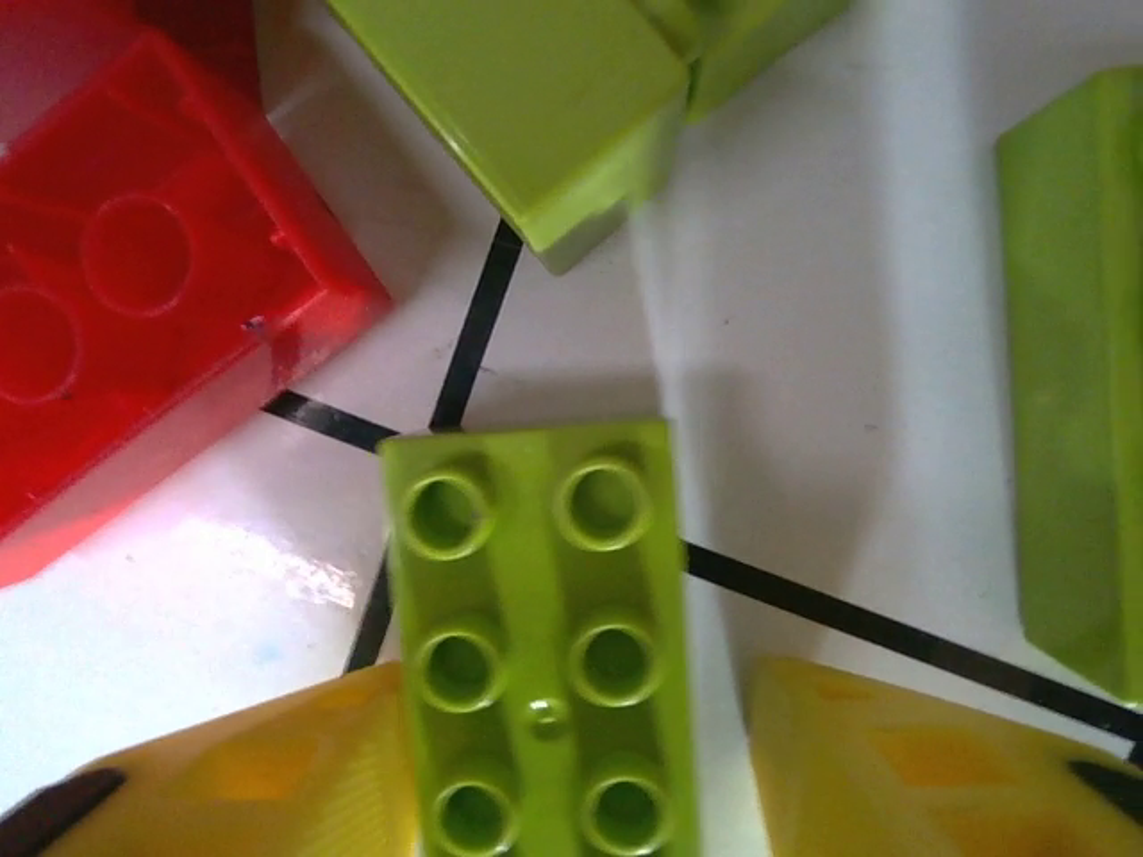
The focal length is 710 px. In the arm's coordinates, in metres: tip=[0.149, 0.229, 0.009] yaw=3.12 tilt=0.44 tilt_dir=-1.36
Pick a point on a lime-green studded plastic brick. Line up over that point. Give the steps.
Lime-green studded plastic brick: at (536, 643)
Spot straight below the gripper: (586, 696)
Error right in the image ≈ -0.004 m
Error up in the image ≈ 0.012 m
Image right, in the arm's axes = (cos(yaw), sin(yaw)) = (cos(3.12), sin(3.12)) = (-1.000, 0.022)
Image up, in the arm's axes = (-sin(yaw), cos(yaw)) = (-0.022, -1.000)
Move = error right × image right + error up × image up = -0.004 × (-1.000, 0.022) + 0.012 × (-0.022, -1.000) = (0.004, -0.012) m
Target = tip + move = (0.149, 0.229) + (0.004, -0.012) = (0.153, 0.217) m
Distance to move = √(0.004² + (-0.012)²) = 0.013 m
Lined up to begin with (within 0.02 m)? 0.013 < 0.02, so yes
